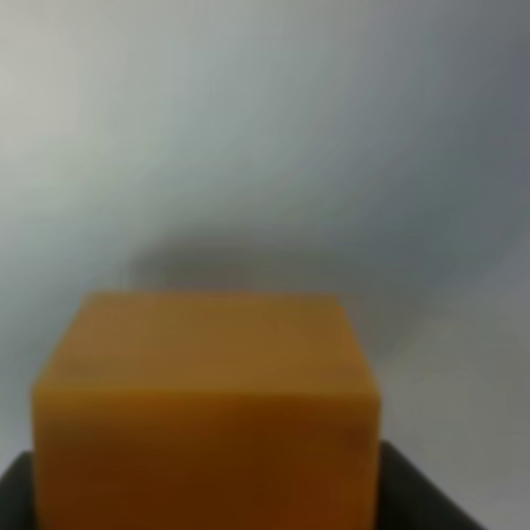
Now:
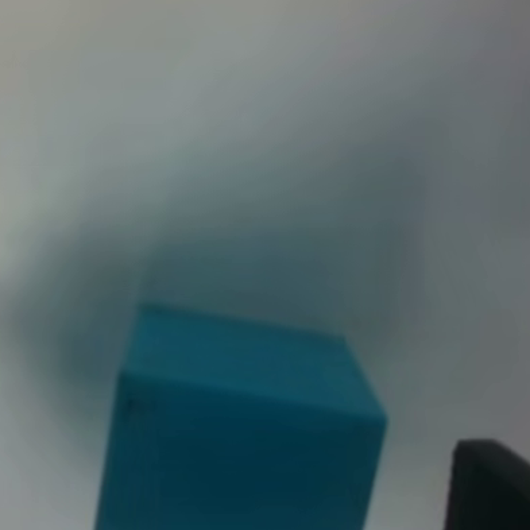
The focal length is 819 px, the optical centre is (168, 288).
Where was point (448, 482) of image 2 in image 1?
on the gripper
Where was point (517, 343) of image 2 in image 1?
out of view
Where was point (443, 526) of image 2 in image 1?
on the gripper
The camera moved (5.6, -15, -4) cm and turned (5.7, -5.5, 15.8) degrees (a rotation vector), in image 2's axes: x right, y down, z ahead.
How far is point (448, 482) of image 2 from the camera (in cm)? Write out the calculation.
In image 1: it moves with the camera, so can't triangulate
Depth by eye ≈ 10.4 cm
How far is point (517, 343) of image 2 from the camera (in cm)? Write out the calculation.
In image 1: out of view, so can't triangulate
Depth by eye ≈ 15.1 cm
